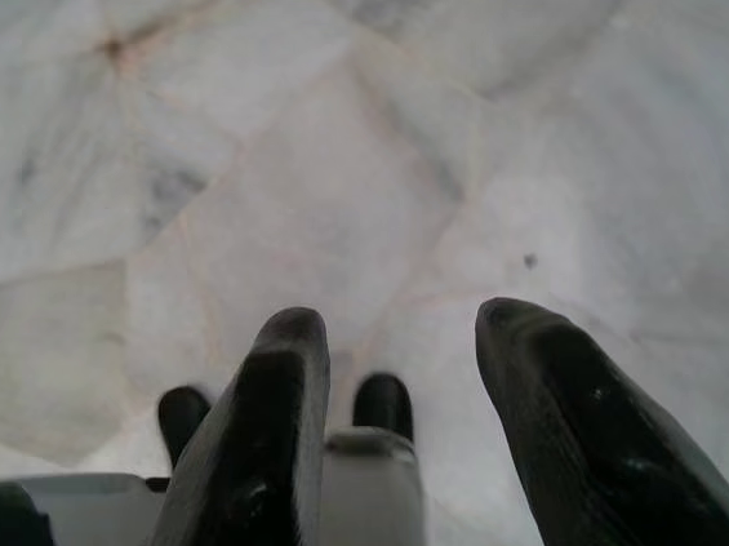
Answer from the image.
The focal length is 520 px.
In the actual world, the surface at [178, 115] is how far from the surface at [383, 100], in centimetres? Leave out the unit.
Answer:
29
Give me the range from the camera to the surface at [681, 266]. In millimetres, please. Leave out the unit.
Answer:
638
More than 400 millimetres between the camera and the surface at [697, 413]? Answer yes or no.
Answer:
yes
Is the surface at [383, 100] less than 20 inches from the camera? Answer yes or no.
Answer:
no
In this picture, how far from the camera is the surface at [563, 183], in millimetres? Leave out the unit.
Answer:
662
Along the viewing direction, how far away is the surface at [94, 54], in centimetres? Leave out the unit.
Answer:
78
